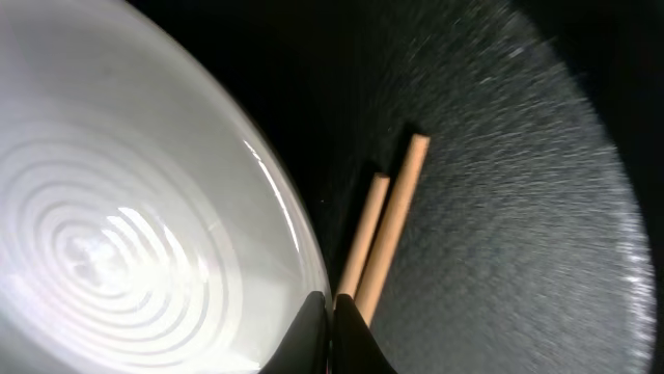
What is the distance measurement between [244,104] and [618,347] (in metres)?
0.13

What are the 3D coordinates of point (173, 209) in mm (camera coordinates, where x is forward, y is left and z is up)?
(114, 53, -8)

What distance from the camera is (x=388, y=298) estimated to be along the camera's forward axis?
109mm

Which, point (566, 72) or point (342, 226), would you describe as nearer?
point (566, 72)

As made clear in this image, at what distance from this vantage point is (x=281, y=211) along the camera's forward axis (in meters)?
0.10

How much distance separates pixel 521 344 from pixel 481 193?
5.4cm

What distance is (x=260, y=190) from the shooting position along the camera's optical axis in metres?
0.10

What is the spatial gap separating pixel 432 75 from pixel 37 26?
0.11 m

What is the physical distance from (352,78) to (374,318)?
7.7 cm

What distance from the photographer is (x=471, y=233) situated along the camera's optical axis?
9.5 cm

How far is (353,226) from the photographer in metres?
0.10

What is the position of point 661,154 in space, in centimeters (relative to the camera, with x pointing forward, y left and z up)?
(7.8, -7.7, 0.7)

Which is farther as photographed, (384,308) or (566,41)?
(384,308)

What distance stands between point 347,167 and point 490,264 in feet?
0.17

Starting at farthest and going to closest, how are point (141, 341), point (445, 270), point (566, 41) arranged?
point (141, 341) → point (445, 270) → point (566, 41)

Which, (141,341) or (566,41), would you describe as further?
(141,341)

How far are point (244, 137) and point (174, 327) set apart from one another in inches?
3.32

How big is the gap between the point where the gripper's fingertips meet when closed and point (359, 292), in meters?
0.02

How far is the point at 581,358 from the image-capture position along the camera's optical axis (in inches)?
4.06

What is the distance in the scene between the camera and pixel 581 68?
74 millimetres

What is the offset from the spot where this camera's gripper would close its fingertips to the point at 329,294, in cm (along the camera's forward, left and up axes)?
(1.5, 0.0, -0.1)

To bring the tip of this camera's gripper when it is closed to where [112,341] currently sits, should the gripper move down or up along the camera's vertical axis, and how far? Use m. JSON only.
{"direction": "down", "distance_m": 0.030}

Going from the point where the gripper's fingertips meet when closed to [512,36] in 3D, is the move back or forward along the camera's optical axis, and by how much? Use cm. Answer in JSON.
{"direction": "back", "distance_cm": 2.1}

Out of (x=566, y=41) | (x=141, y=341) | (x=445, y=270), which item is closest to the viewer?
(x=566, y=41)

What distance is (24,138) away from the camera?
0.373 ft

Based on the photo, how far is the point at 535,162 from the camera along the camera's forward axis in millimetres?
84

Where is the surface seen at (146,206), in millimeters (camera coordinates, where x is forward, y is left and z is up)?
(115, 63, -7)
